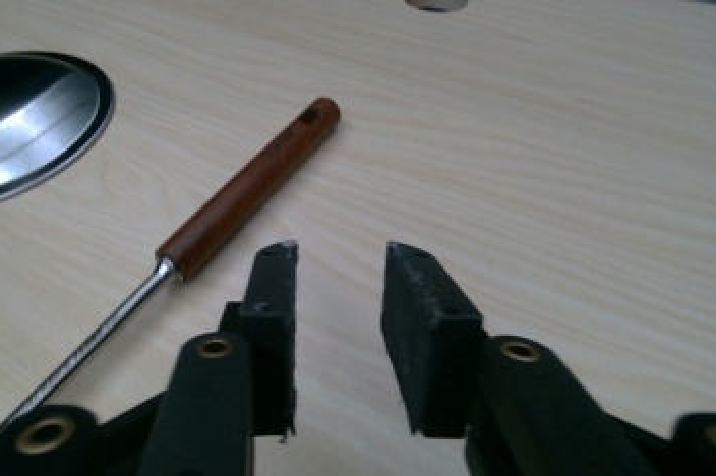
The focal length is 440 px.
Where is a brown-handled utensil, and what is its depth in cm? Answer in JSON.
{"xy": [188, 249], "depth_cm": 17.6}
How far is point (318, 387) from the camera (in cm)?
15.6
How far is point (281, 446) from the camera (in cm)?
14.5
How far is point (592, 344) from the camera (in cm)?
16.3
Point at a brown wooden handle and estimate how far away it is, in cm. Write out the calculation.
Location: (220, 218)
Edge pixels: (241, 174), (265, 198)
Span in the image = √((265 − 241)² + (198 − 174)²) = 34 px
Actual span ≈ 1.5 cm
Depth = focal length × actual span / span in the image = 440 × 1.5 / 34 = 19.4 cm
